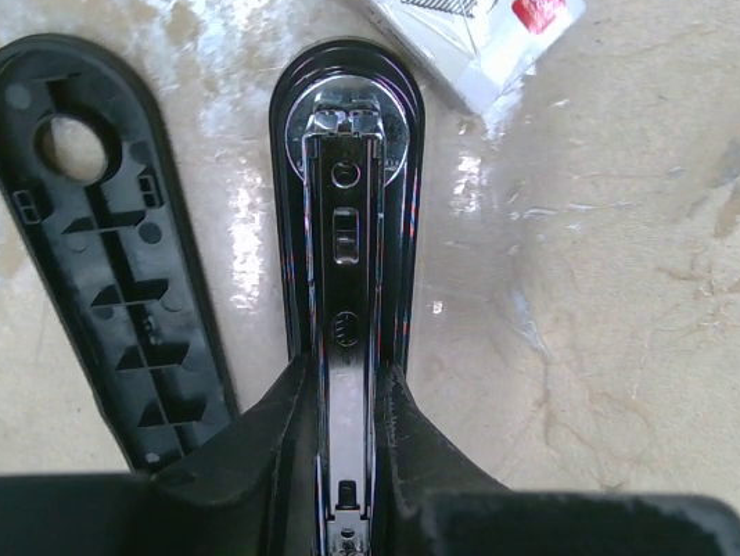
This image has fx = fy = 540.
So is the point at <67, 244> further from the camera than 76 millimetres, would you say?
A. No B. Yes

B. Yes

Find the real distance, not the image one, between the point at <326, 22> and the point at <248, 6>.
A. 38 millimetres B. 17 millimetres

B. 17 millimetres

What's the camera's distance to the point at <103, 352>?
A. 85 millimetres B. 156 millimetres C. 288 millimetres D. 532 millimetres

B. 156 millimetres

